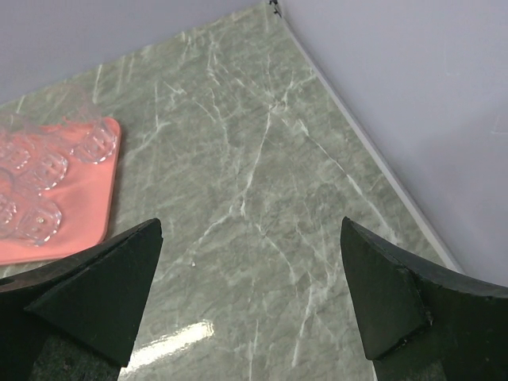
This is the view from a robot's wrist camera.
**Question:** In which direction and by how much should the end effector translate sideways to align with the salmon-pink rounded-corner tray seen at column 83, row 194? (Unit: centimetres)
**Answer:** left by 24.8 centimetres

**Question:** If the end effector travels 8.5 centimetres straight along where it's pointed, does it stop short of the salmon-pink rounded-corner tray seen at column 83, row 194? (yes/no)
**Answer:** yes

